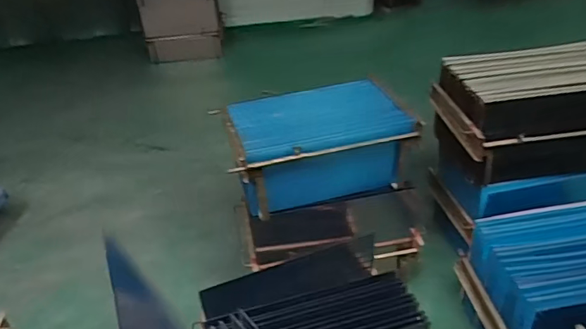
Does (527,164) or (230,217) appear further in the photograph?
(230,217)

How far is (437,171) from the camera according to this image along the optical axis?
1.86 metres

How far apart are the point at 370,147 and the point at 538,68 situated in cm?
55.1

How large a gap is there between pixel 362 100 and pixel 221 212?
867mm

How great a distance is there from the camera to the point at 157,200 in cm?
218.2

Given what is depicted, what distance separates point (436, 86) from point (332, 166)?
0.54 meters

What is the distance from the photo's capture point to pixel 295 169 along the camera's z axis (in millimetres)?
1369

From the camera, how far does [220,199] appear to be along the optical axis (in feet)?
6.69

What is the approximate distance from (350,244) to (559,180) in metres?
0.67

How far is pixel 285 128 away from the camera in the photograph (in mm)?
1383

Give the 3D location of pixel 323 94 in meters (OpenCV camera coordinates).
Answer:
(0.095, -0.216, 1.488)

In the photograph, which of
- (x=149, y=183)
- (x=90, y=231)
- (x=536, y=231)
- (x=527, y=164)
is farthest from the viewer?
(x=149, y=183)

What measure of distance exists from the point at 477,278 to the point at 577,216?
336mm

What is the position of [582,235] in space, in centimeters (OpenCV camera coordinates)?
(73.3, 17.9, 122.0)

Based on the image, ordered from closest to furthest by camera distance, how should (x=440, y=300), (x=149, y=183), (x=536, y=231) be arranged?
(x=536, y=231) < (x=440, y=300) < (x=149, y=183)

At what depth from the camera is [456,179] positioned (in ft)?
5.38

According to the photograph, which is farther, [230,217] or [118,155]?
[118,155]

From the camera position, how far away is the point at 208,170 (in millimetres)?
2083

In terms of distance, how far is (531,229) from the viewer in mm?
1321

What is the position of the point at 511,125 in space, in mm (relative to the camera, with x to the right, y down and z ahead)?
(634, -113, 1401)

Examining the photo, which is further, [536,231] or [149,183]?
[149,183]

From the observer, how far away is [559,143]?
145.7 centimetres

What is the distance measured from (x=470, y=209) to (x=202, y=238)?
41.69 inches
